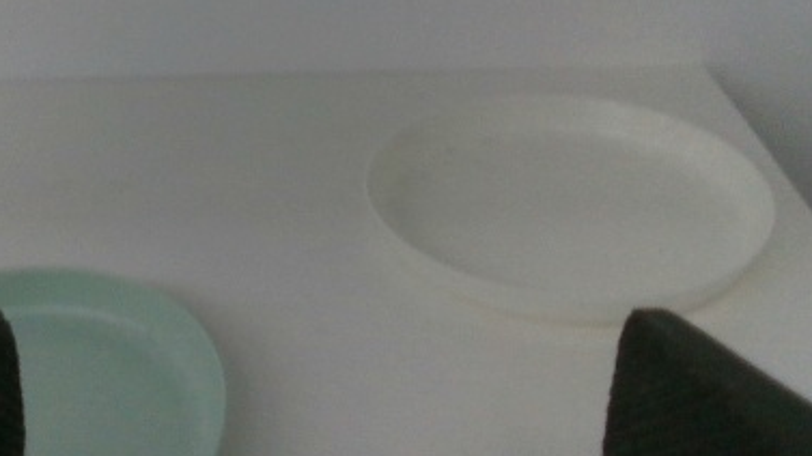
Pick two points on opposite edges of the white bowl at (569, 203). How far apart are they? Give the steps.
Real size ≈ 18.8 cm
Opposite edges: (366, 194), (774, 223)
Size in the image = √((774 − 366)² + (223 − 194)²) = 409 px
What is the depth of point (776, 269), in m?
0.44
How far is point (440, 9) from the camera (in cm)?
62.6
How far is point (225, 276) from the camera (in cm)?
45.7
